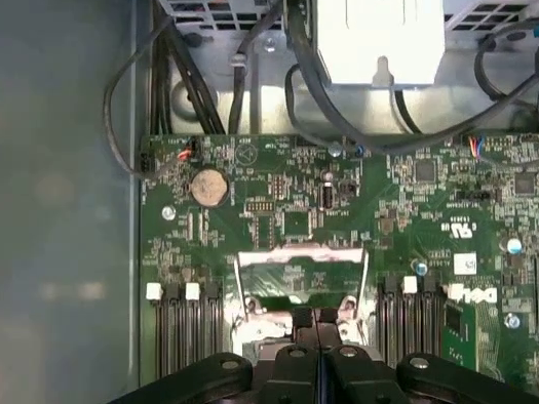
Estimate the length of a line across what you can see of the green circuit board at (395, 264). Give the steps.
True span ≈ 22.7 cm
Edges: (141, 254), (538, 270)
Span in pixels = √((538 − 141)² + (270 − 254)²) = 397 px
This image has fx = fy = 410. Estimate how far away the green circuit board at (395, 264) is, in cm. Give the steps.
Distance from the camera = focal length × true span / span in pixels = 410 × 22.7 / 397 = 23.4 cm
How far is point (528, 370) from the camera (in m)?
0.229
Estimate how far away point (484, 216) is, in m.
0.233
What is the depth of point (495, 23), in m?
0.230
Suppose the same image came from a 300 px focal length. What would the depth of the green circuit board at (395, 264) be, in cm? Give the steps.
Distance from the camera = focal length × true span / span in pixels = 300 × 22.7 / 397 = 17.2 cm
